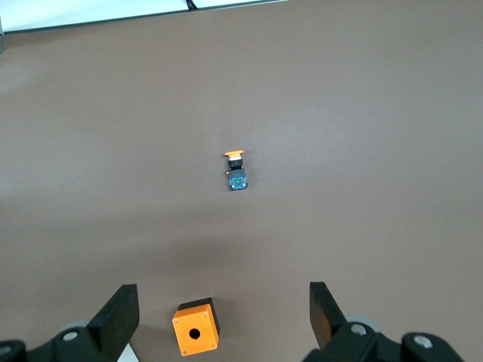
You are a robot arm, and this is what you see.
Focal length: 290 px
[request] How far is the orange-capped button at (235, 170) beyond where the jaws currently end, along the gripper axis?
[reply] Roughly 42.5 centimeters.
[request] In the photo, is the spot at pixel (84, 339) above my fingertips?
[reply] No.
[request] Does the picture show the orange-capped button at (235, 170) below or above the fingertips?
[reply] Above.
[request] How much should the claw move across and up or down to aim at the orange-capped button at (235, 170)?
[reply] 0.0 centimeters to the right; 3.5 centimeters up.
